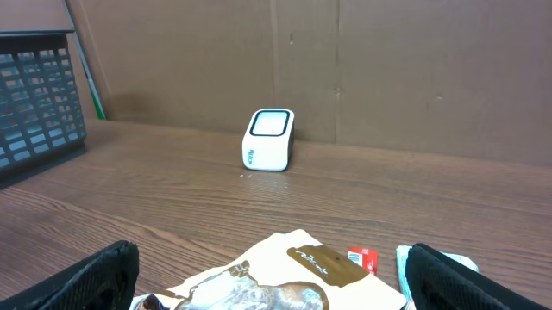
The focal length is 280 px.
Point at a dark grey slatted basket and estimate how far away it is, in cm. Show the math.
Position in the image: (43, 130)
Edges: (43, 31), (43, 160)
Span in pixels = 160 - 31 = 129 px
Actual span ≈ 26.7 cm
Distance from the camera = focal length · actual span / span in pixels = 280 · 26.7 / 129 = 58.0 cm
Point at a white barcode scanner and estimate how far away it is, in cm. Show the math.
Position in the image: (267, 145)
Edges: (243, 139), (292, 139)
Span in pixels = 292 - 243 = 49 px
Actual span ≈ 9.5 cm
Distance from the camera = focal length · actual span / span in pixels = 280 · 9.5 / 49 = 54.3 cm
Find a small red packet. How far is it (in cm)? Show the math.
Position in the image: (363, 257)
Edges: (348, 255), (376, 263)
Span in pixels = √((376 - 348)² + (263 - 255)²) = 29 px
Actual span ≈ 3.2 cm
Distance from the camera = focal length · actual span / span in pixels = 280 · 3.2 / 29 = 30.9 cm
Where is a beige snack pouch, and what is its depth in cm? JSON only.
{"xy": [290, 275], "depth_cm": 28.3}
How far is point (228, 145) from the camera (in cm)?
67.9
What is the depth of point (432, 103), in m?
0.526
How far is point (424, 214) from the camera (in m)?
0.395
